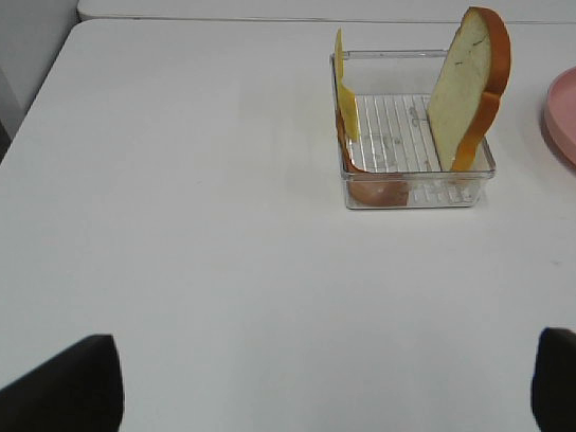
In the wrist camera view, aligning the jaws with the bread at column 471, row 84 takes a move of 13.0 centimeters to the right and 3.0 centimeters up.
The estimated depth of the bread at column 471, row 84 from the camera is 45.3 centimeters.
